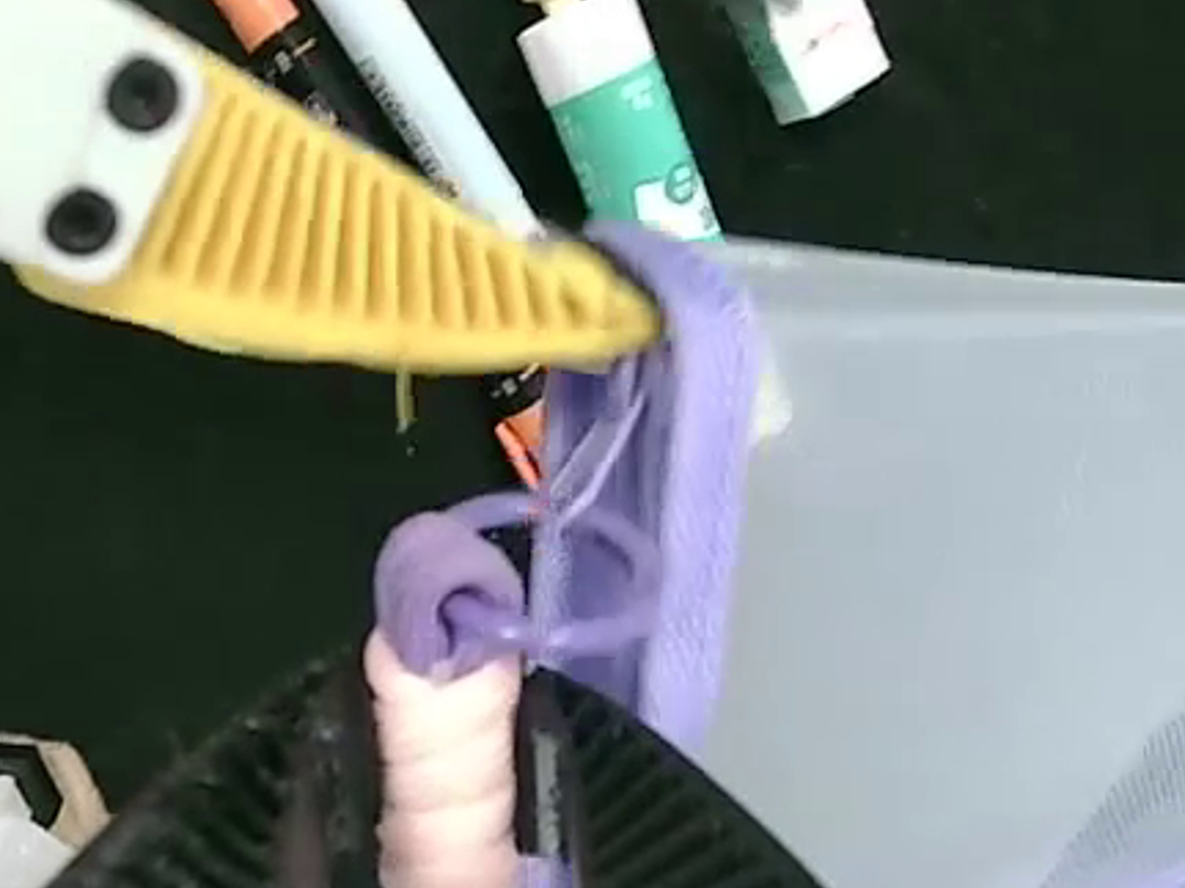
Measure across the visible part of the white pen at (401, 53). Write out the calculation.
Actual span ~ 1.3 cm
Opposite edges: (364, 77), (427, 37)
Span in pixels = sqrt((427 - 364)**2 + (77 - 37)**2) = 75 px
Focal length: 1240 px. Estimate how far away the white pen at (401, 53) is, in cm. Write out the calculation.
Distance = focal length * actual span / span in pixels = 1240 * 1.3 / 75 = 21.5 cm
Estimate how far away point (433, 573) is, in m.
0.111
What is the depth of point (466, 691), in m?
0.116
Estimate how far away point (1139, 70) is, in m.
0.245
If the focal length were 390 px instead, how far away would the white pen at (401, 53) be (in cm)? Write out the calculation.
Distance = focal length * actual span / span in pixels = 390 * 1.3 / 75 = 6.8 cm
